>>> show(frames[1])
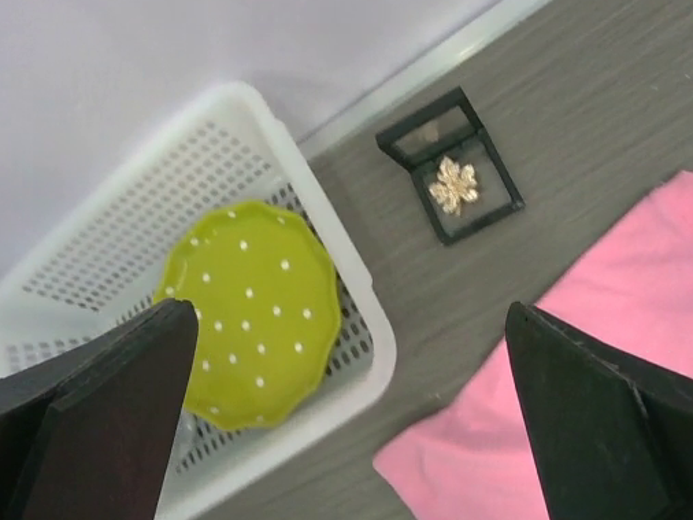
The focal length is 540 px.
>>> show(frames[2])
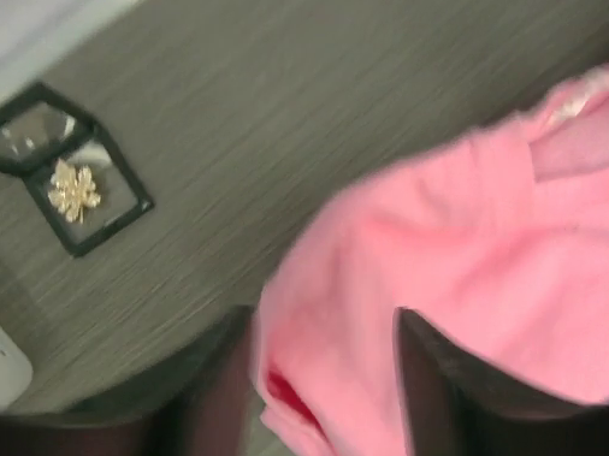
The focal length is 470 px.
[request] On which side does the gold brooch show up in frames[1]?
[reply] right
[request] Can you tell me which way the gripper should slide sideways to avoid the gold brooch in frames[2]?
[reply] right
